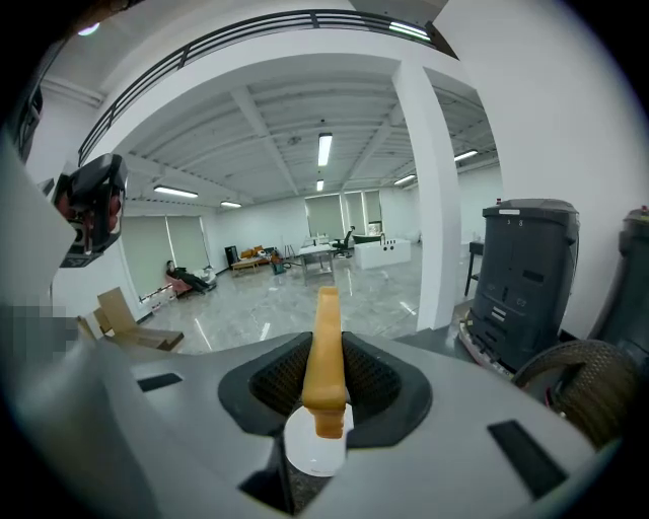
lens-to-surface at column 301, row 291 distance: 3.25 m
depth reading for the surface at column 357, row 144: 2.69 m
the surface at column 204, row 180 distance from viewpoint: 2.78 m
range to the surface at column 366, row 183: 5.74 m
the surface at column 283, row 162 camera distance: 2.88 m
